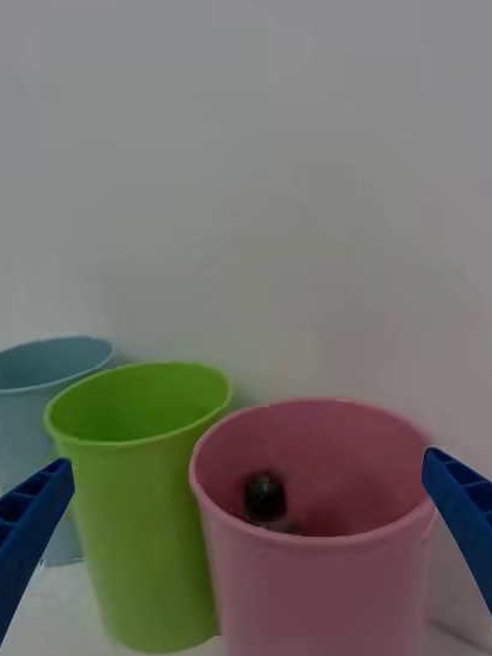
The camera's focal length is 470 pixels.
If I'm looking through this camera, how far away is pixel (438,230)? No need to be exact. 13 in
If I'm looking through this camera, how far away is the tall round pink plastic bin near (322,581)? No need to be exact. 10 in
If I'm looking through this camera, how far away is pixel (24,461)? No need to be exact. 19 in
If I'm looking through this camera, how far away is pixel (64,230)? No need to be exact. 24 in
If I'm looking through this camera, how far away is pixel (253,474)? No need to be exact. 15 in
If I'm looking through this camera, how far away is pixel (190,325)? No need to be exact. 20 in
